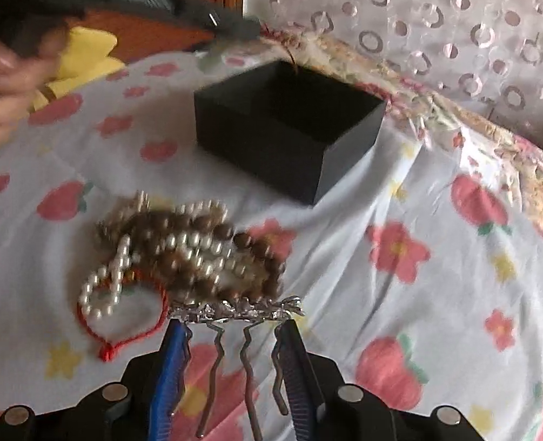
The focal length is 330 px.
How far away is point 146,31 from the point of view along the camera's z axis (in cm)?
92.2

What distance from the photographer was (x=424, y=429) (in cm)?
6.7

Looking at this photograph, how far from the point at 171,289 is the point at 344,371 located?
0.381 feet

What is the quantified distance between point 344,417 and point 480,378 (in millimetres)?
178

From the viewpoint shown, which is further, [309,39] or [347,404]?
[309,39]

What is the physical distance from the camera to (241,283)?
20.4 cm

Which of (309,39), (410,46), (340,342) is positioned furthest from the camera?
(410,46)

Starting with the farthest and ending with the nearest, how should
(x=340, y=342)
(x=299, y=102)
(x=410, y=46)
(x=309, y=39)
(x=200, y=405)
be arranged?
1. (x=410, y=46)
2. (x=309, y=39)
3. (x=299, y=102)
4. (x=340, y=342)
5. (x=200, y=405)

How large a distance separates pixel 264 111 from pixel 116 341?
26.7cm

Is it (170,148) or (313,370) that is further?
(170,148)

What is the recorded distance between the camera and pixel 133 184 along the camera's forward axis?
262mm

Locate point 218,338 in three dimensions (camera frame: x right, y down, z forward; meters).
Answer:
(-0.029, 0.067, 0.178)

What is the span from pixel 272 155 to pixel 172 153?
0.103 meters

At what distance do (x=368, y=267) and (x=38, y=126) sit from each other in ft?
1.281

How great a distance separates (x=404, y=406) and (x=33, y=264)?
0.890 ft

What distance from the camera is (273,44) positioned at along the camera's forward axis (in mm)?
1165

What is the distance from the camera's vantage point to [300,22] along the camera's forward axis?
6.353 feet

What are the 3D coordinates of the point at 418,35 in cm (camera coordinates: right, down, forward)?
(89.2, -109.7, 160.9)

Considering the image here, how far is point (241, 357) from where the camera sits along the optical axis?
17.8 cm

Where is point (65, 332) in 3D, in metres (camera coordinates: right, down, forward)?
(-0.127, 0.069, 0.170)

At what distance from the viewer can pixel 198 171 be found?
27.9 centimetres

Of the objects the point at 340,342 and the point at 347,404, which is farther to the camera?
the point at 340,342

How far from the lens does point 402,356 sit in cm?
18.7
